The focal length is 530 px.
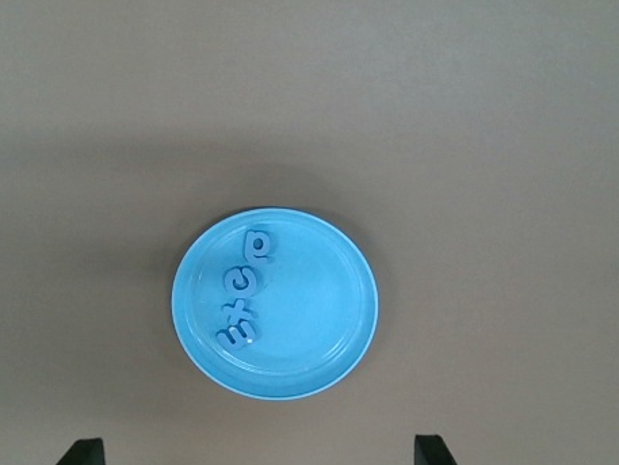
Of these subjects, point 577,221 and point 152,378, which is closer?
point 577,221

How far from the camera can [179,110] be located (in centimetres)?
47.5

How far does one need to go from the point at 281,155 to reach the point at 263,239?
80 mm

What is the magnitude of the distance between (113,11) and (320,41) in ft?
0.59

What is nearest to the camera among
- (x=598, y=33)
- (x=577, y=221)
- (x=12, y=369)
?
(x=598, y=33)

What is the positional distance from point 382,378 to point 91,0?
17.74 inches

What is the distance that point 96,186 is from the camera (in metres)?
0.49

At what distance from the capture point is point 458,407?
55.3cm

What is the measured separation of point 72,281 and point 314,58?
31.8 centimetres

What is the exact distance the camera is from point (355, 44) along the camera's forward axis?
463 mm

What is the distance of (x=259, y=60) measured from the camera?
465mm

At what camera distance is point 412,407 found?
553 mm

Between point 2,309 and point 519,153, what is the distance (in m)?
0.53

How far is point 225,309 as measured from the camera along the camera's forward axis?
515mm

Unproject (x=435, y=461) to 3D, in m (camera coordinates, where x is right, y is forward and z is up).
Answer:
(0.031, 0.126, -0.056)

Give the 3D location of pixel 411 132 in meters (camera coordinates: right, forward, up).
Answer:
(0.092, 0.482, 0.091)

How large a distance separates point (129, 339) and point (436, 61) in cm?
40.0

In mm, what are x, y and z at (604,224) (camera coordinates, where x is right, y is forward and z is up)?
(280, 504, 7)

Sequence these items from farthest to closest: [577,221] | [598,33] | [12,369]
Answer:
[12,369]
[577,221]
[598,33]

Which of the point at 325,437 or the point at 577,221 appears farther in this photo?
the point at 325,437

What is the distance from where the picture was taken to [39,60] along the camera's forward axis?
46.3cm

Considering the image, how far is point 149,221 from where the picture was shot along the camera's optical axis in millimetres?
501

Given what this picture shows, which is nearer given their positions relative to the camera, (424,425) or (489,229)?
(489,229)
